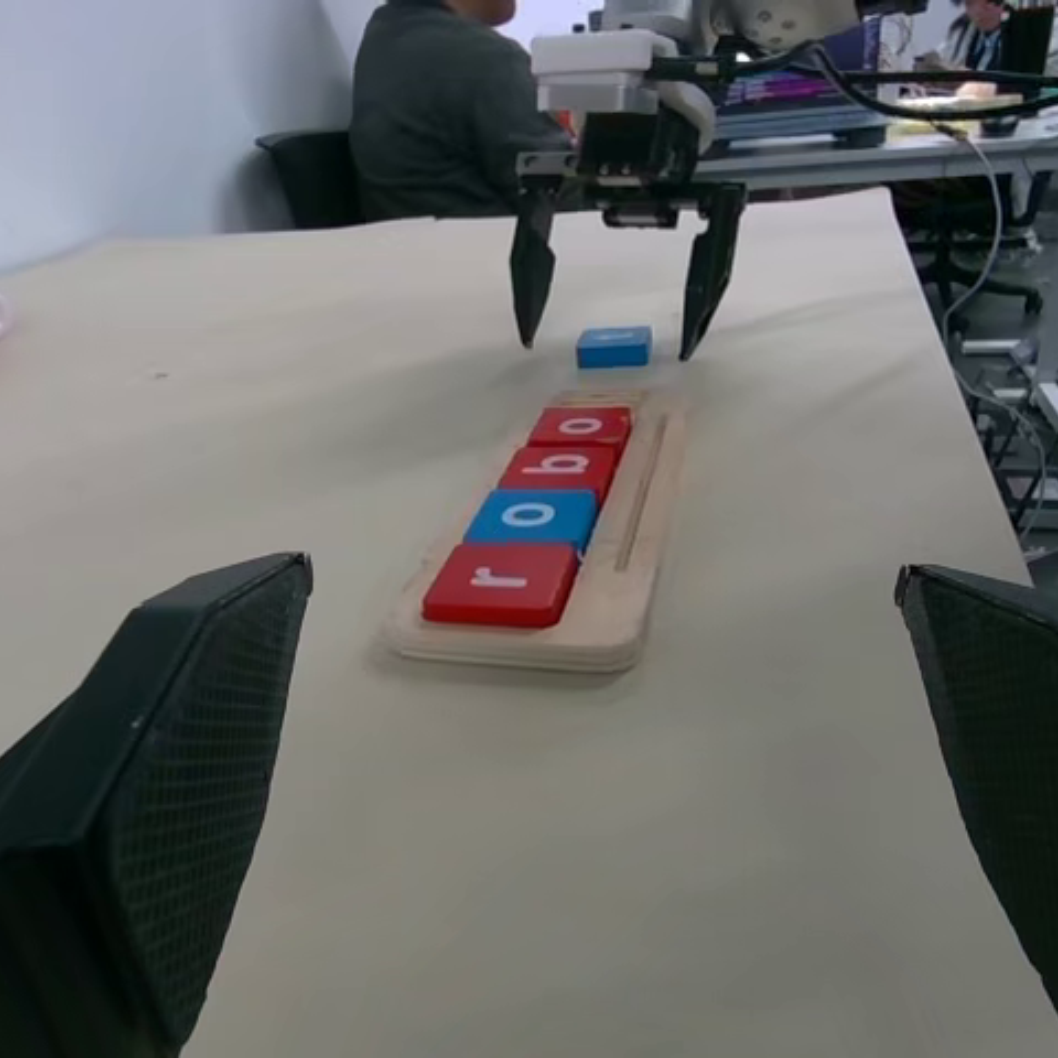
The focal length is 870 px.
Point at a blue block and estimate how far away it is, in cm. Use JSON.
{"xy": [514, 516], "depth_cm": 23.7}
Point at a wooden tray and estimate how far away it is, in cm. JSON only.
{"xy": [598, 638], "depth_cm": 19.2}
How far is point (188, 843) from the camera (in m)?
0.067
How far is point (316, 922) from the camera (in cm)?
13.0
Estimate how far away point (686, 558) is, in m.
0.234
